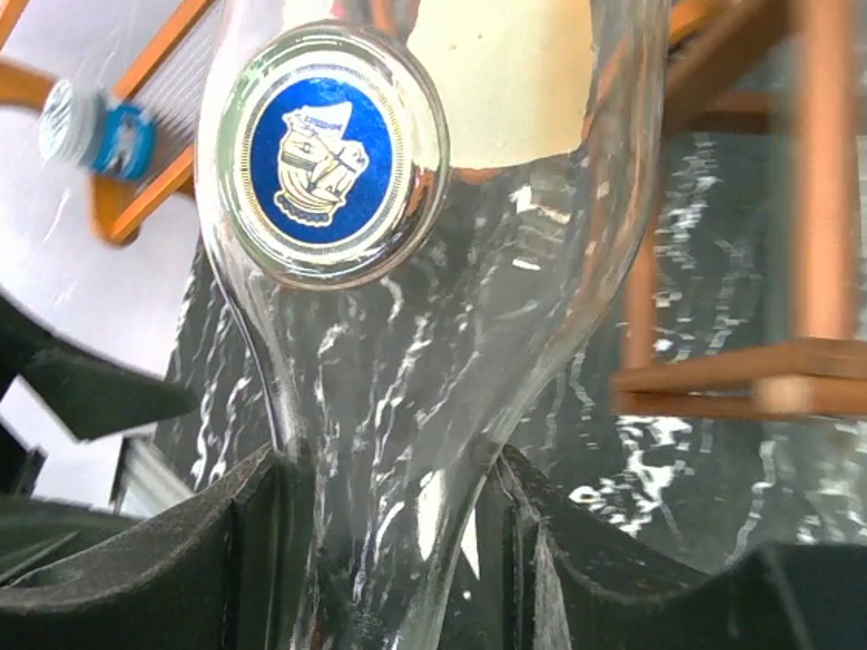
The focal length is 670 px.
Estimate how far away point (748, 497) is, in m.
0.378
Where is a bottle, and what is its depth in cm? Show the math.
Position in the image: (96, 132)
Edge pixels: (86, 167), (107, 97)
Size in the image = √((107 − 86)² + (167 − 97)²) = 73 px
Physical size ≈ 5.7 cm
Distance = focal length × physical size ÷ size in the image = 670 × 5.7 ÷ 73 = 52.3 cm
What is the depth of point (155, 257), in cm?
80.3
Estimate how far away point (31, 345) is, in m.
0.339
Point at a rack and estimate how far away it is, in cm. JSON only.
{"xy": [823, 374], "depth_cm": 15.3}
